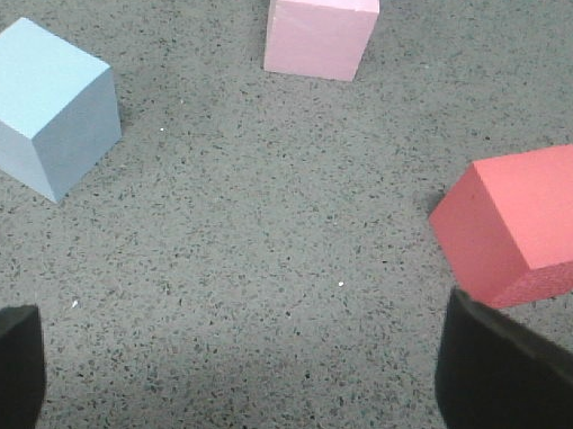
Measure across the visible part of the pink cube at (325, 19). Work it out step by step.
Real size ≈ 6.4 cm
Edge pixels: (269, 13), (373, 25)
Apparent size = sqrt((373 - 269)^2 + (25 - 13)^2) = 105 px
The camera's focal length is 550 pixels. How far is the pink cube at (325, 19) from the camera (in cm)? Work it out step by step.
Depth = focal length * real size / apparent size = 550 * 6.4 / 105 = 33.5 cm
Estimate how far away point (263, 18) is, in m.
0.406
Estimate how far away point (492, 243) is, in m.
0.277
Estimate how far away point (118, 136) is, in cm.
33.8
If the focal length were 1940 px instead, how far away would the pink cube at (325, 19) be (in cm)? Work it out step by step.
Depth = focal length * real size / apparent size = 1940 * 6.4 / 105 = 118.2 cm
